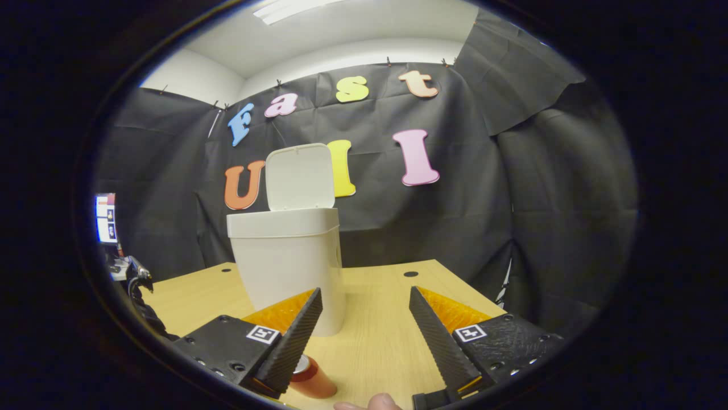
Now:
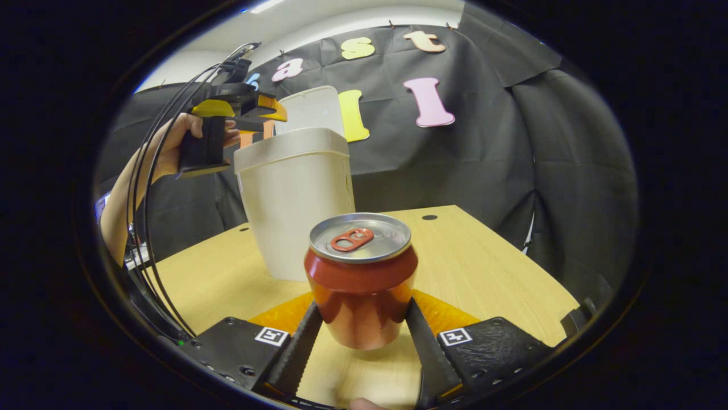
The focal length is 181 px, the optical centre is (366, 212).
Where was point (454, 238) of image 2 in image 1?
hidden
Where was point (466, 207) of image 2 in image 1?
[445, 262]
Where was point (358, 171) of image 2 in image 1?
[344, 228]
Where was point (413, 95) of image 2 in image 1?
[401, 150]
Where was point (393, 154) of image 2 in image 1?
[377, 211]
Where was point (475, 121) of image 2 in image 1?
[459, 175]
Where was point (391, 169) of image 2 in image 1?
[374, 226]
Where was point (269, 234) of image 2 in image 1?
[264, 300]
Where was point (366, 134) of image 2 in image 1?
[352, 190]
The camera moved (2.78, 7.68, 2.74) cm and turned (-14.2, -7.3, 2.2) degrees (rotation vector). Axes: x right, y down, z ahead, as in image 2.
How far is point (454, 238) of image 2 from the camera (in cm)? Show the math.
Match in image 1: hidden, so can't triangulate
Depth ~ 41.1 cm
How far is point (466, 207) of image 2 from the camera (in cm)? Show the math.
Match in image 1: (445, 262)
Lens distortion: too large to triangulate
Depth ~ 70.3 cm
